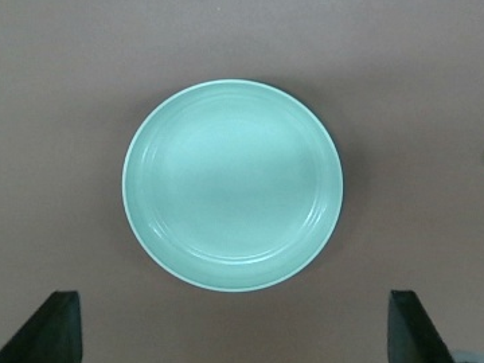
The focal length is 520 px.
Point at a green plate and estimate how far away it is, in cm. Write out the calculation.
Pixel: (233, 174)
Edge pixels: (123, 185), (342, 185)
Size in pixels = 342 - 123 = 219 px
Physical size: about 19.8 cm
Distance = focal length * physical size / size in pixels = 520 * 19.8 / 219 = 47.0 cm
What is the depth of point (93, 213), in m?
0.50
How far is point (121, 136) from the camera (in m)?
0.48
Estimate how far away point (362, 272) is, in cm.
50.7
